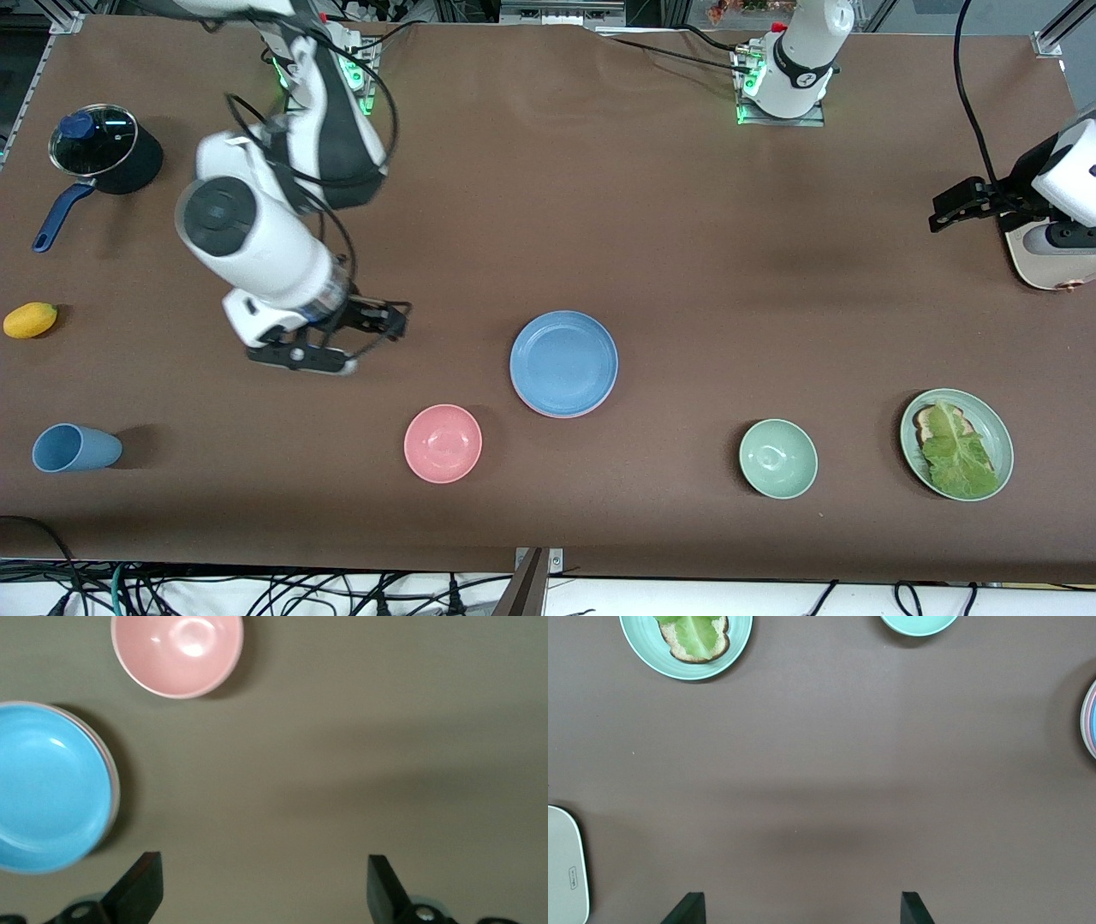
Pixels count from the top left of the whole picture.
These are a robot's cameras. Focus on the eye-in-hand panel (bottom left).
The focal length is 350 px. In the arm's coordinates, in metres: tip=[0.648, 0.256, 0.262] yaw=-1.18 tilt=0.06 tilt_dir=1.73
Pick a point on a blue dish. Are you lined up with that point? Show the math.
Blue dish: at (44, 789)
Going straight down, the gripper lands at: (291, 762)
Offset right in the picture ≈ -0.306 m
Offset up in the picture ≈ -0.030 m
Picture right, in the arm's axes = (cos(yaw), sin(yaw)) = (cos(-1.18), sin(-1.18)) = (0.381, -0.925)
Picture up, in the arm's axes = (-sin(yaw), cos(yaw)) = (0.925, 0.381)
Move = offset right × picture right + offset up × picture up = -0.306 × (0.381, -0.925) + (-0.030) × (0.925, 0.381) = (-0.144, 0.272) m
New position = tip + move = (0.648, 0.256) + (-0.144, 0.272) = (0.504, 0.528) m
Length of the move = √((-0.144)² + 0.272²) = 0.308 m
Lined up (within 0.02 m)? 0.308 ≥ 0.02, so no
